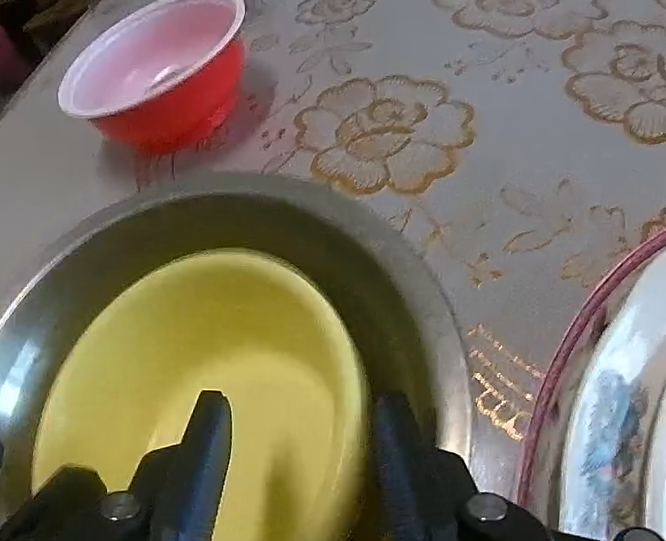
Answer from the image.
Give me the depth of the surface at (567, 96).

242 millimetres

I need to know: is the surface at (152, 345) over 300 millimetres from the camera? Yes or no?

No

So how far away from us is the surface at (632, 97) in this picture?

233 millimetres

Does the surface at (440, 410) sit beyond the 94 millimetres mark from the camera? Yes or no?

Yes

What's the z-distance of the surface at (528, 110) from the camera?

242 millimetres

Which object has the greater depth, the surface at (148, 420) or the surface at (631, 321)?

The surface at (148, 420)

